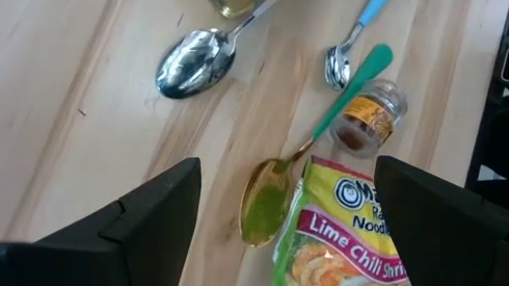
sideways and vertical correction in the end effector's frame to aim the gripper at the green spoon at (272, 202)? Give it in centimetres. 0.2 cm to the left, then 7.8 cm down.
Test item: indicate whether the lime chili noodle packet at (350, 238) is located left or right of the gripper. Right.
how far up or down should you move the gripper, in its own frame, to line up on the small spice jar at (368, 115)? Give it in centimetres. 2.9 cm down.
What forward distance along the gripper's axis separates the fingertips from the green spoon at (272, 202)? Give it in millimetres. 94 mm.
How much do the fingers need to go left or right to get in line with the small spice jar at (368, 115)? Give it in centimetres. 6.6 cm to the right.
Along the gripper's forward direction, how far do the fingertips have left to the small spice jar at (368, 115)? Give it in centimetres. 12.7 cm.
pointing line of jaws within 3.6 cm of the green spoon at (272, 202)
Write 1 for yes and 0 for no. 0
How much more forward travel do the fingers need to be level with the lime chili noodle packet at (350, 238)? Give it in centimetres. 8.7 cm.
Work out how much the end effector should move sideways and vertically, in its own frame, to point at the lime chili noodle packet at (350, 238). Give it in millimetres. 51 mm to the right, then 103 mm down.
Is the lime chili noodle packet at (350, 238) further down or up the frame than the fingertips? Down.
